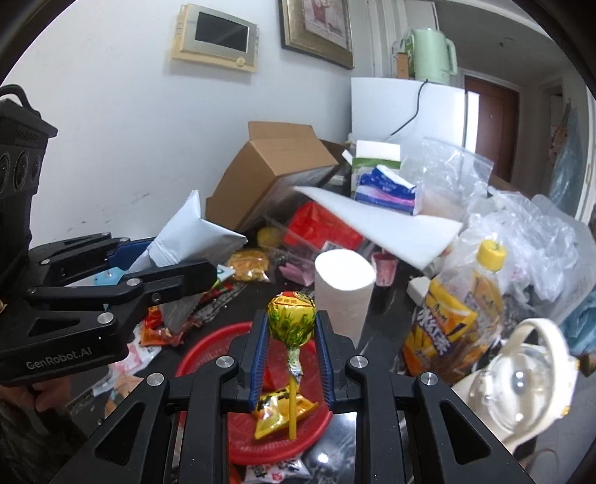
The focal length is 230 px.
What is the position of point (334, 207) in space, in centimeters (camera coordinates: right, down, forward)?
(6.0, -5.6, 37.3)

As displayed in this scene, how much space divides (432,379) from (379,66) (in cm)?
163.4

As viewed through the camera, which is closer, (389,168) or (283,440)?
(283,440)

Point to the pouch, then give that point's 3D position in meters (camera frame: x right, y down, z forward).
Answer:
(190, 235), at (-0.059, -0.004, 0.120)

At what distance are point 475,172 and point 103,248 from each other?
61.0cm

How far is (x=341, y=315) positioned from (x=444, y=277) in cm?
12.2

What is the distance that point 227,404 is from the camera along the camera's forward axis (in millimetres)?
62

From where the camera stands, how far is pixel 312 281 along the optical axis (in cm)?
42.8

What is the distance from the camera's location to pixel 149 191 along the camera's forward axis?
0.387 m

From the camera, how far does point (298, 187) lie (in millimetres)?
416

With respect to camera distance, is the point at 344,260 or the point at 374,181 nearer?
the point at 344,260

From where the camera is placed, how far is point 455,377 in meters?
0.192

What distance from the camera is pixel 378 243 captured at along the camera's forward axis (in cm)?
31.2

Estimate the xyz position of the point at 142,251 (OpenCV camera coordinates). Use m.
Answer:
(-0.103, 0.005, 0.130)

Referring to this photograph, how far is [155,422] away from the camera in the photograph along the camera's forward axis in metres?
0.042

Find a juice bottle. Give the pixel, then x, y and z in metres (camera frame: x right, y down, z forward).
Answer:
[455, 311], at (0.150, 0.063, 0.177)

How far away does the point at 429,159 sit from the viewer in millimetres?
454

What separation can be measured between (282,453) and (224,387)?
0.508 feet

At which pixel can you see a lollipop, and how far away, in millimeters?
[291,319], 107 millimeters

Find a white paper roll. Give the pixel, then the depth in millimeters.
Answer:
[343, 288], 231 millimeters

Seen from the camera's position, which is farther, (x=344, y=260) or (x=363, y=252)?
(x=363, y=252)

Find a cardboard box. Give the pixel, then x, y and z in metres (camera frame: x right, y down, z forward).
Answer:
(273, 171), at (-0.038, -0.114, 0.366)

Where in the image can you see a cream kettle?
[524, 380]
